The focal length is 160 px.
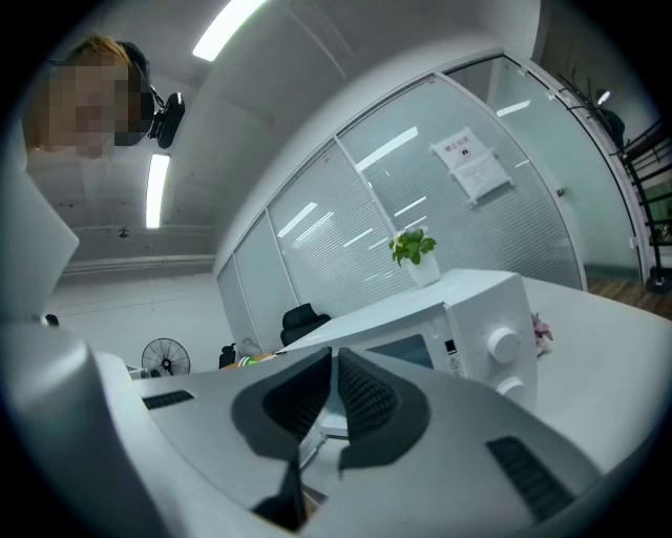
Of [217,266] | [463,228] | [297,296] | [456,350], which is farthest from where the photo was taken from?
[217,266]

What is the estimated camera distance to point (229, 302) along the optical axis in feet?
7.740

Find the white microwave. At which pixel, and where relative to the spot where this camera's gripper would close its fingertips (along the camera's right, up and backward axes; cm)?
(478, 303), offset (16.2, 1.6, -3.4)

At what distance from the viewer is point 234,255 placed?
212.7 centimetres

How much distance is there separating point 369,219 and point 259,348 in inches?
85.05

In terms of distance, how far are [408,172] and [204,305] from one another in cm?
354.3

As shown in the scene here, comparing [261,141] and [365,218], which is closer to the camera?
[365,218]

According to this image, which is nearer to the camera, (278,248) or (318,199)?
(318,199)

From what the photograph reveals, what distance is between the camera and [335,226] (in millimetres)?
1233

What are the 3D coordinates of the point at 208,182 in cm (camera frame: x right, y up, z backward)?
(-217.1, 146.3, -198.2)

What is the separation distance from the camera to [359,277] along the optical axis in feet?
3.787

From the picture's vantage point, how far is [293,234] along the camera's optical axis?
58.11 inches

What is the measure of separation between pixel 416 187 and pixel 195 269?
3.695 m

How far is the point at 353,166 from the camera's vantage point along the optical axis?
1118 millimetres

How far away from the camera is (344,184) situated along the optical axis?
1.167 metres

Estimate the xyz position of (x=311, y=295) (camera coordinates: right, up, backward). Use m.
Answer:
(-0.249, -0.231, -1.400)

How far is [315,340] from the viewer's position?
297 mm

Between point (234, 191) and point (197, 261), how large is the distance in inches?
58.62
